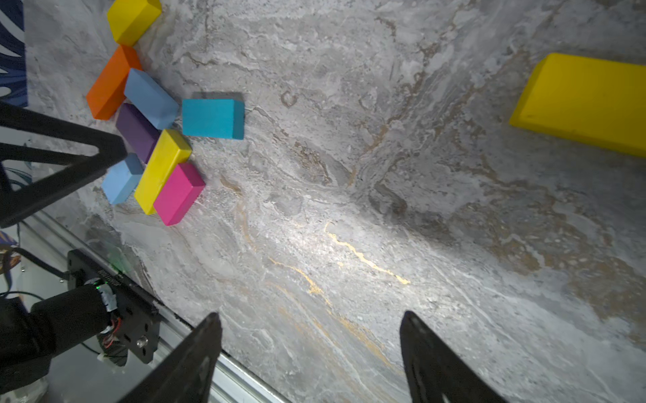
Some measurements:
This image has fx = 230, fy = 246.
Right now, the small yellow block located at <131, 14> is 0.31 meters from the gripper tips.
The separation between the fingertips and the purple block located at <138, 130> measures 0.26 meters.
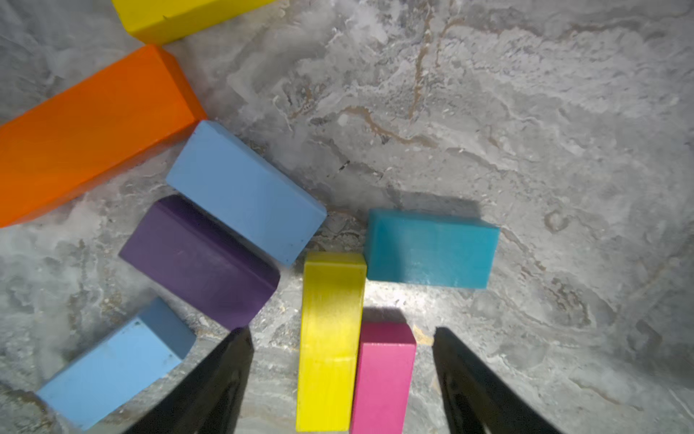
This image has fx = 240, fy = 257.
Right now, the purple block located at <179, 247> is 0.08 meters from the gripper tips.
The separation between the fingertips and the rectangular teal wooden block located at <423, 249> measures 0.05 meters.
